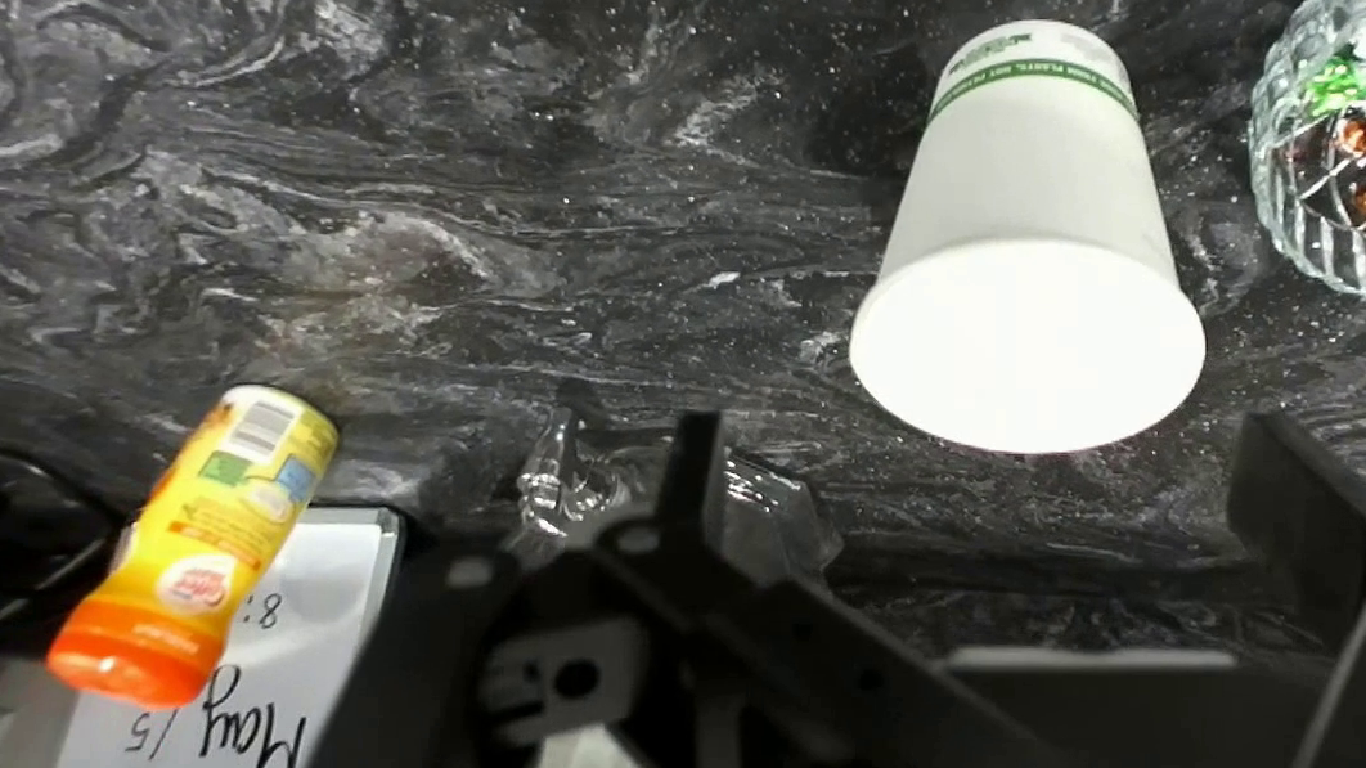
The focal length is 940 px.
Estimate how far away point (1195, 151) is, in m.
0.323
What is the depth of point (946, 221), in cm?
21.5
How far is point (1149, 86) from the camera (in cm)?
30.6
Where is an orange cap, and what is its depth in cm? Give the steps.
Pixel: (135, 651)
Opposite edges: (120, 698), (145, 612)
Apparent size = √((145 - 120)² + (698 - 612)²) = 90 px
Actual size ≈ 4.7 cm
Depth = focal length · actual size / apparent size = 940 · 4.7 / 90 = 49.1 cm
